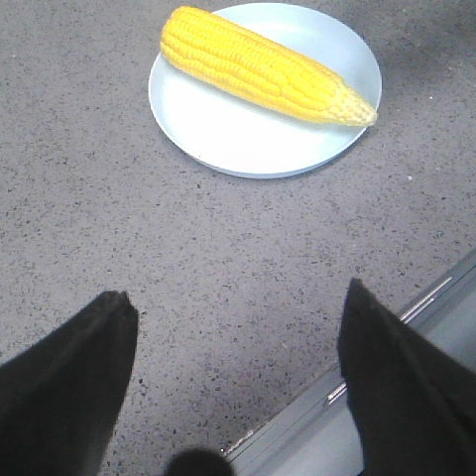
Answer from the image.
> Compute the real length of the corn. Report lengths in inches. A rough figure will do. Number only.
7
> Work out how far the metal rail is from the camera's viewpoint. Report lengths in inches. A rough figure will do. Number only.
12
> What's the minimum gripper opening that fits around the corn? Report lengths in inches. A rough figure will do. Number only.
2
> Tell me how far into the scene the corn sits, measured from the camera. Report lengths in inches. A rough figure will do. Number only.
14
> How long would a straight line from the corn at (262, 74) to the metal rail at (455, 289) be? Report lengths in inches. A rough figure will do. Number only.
8
